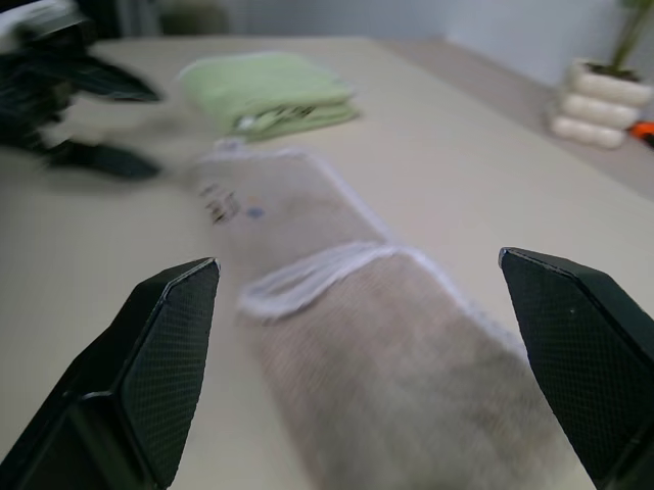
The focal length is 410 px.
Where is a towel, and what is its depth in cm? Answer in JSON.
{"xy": [264, 96], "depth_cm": 39.7}
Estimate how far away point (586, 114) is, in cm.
49.0
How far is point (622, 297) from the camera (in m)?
0.069
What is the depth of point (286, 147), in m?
0.403
